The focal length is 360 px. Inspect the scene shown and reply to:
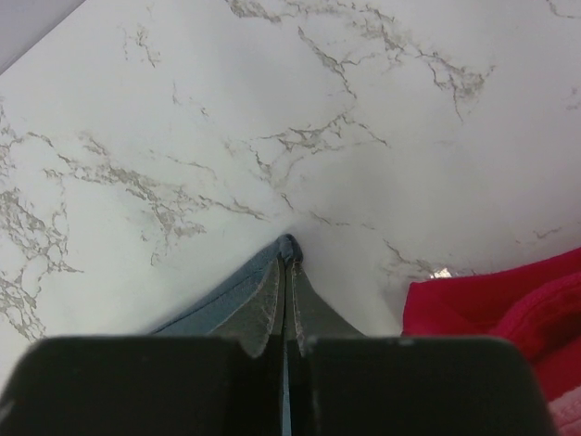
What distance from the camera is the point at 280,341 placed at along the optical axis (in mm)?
74

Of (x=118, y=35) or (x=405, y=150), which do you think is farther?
(x=118, y=35)

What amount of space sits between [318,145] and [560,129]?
0.09 m

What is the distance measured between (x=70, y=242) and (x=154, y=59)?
0.10 m

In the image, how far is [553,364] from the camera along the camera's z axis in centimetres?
10.2

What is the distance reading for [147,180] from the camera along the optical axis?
17.0cm

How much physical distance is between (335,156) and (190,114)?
6.9cm

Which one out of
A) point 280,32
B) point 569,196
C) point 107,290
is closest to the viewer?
point 569,196

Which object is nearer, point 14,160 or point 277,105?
point 277,105

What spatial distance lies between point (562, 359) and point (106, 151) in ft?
0.64

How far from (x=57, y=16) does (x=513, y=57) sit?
0.20 metres

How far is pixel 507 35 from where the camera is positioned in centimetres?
13.2

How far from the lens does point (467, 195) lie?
5.39 inches

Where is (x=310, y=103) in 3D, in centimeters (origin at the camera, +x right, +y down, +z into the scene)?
(0.8, -4.7, 15.0)

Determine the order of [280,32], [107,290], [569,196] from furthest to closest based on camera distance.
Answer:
[107,290]
[280,32]
[569,196]

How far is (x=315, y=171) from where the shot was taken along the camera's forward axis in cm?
15.1

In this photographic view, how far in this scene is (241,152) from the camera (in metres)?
0.16

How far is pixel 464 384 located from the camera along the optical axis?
31 millimetres

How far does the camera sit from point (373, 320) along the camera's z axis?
147 mm

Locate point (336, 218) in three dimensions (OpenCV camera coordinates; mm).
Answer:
(19, 0, 149)

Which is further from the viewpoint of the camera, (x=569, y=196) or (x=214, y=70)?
(x=214, y=70)

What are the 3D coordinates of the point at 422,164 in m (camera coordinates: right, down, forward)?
(0.051, -0.021, 0.141)

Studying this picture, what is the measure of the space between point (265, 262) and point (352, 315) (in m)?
0.04
